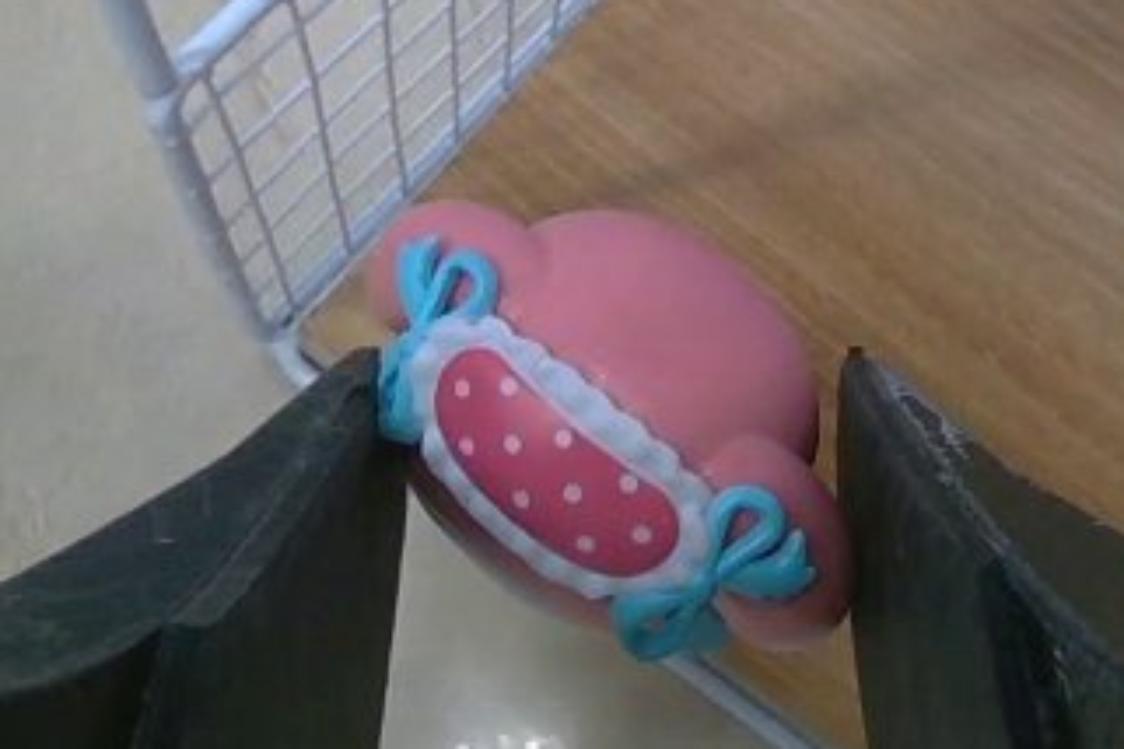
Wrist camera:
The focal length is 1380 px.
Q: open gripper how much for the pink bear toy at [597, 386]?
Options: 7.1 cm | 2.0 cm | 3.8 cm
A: 3.8 cm
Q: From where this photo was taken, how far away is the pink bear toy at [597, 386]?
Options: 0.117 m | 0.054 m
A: 0.117 m
